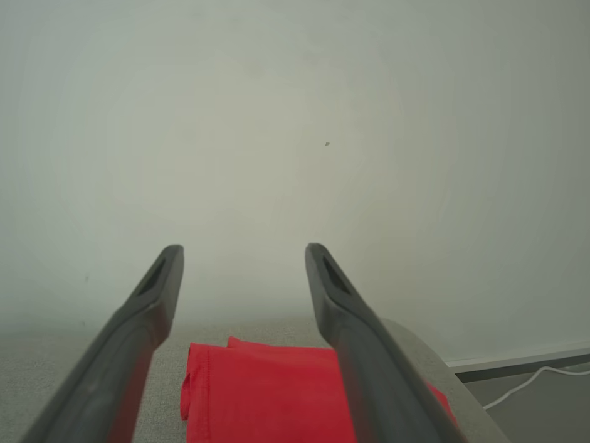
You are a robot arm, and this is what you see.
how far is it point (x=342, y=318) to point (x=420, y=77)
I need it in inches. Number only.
17.4
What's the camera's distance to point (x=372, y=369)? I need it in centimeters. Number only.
6.7
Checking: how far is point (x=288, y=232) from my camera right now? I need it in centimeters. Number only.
48.6
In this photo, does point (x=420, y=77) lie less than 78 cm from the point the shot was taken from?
Yes.
